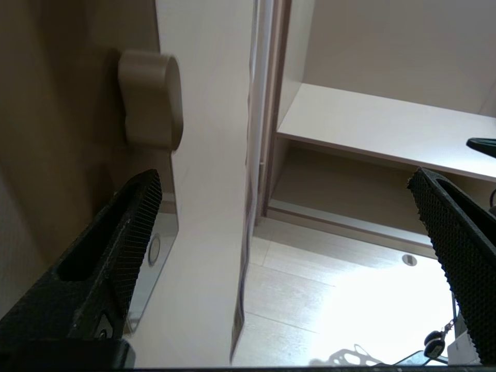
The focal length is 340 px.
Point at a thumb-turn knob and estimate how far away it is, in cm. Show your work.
Position in the image: (150, 98)
Edges: (147, 51), (153, 149)
Size in pixels = √((153 − 147)² + (149 − 51)²) = 98 px
True size ≈ 3.4 cm
Distance = focal length × true size / size in pixels = 340 × 3.4 / 98 = 11.8 cm
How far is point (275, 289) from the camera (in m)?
1.110
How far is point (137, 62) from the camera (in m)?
0.110
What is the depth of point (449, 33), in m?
1.203
